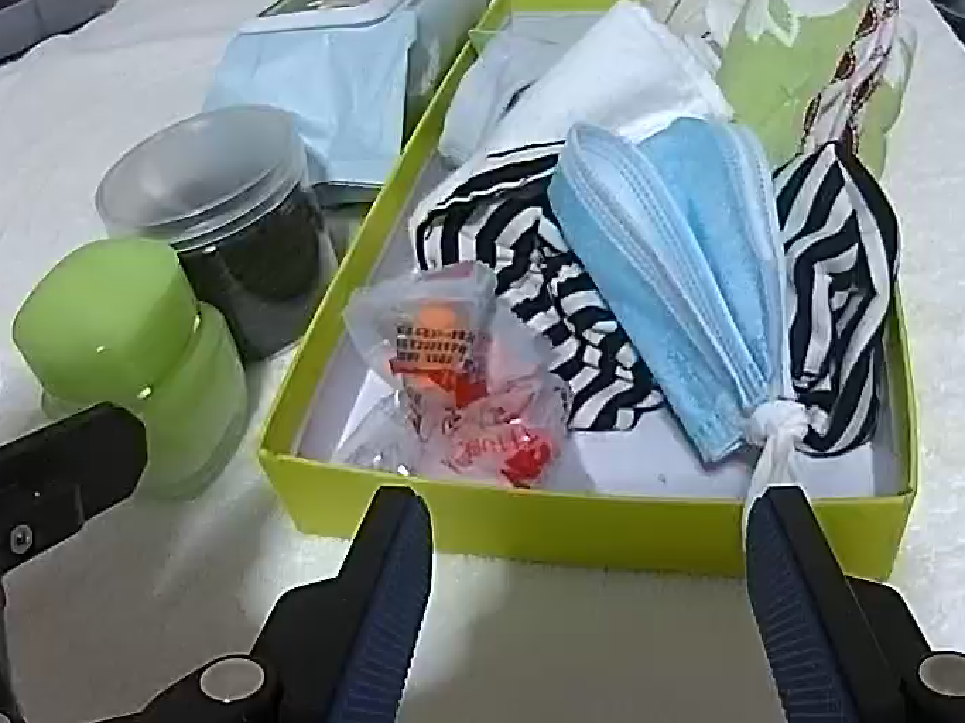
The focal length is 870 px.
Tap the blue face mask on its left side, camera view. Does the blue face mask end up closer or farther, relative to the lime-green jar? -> farther
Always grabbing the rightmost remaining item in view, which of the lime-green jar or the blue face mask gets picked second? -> the lime-green jar
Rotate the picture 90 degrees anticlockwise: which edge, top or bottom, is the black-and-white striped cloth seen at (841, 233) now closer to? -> top
